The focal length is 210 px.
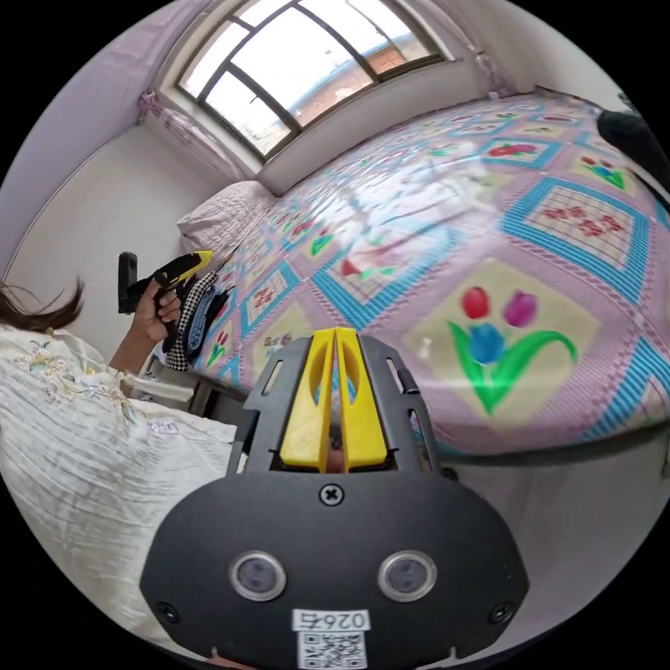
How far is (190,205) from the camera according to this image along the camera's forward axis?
49.79 inches

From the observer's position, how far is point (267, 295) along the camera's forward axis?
543 mm

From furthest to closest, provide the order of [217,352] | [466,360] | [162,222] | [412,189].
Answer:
[162,222] > [217,352] > [412,189] > [466,360]

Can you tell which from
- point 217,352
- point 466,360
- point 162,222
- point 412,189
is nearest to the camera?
point 466,360

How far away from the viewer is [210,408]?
156.5cm

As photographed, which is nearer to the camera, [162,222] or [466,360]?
[466,360]

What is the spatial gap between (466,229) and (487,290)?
0.123m

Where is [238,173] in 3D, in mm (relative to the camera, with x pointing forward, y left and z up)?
(1248, 754, 1252)

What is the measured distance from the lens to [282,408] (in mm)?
75

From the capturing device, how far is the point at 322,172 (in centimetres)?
108.8

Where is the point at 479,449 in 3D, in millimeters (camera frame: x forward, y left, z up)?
(166, -148, -116)

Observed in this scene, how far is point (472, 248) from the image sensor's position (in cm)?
23.8

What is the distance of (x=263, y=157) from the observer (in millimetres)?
1298

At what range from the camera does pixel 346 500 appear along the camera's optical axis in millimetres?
44

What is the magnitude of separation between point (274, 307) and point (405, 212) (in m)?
0.354

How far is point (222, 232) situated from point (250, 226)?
0.207 meters

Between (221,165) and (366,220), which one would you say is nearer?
(366,220)

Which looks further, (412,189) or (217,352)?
(217,352)

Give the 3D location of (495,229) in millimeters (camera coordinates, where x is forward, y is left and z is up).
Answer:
(225, -229, 151)

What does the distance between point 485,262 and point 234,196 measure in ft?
5.381

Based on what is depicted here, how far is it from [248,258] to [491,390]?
103.1cm

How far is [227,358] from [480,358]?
54.9 centimetres

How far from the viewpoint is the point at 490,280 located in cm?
20.4
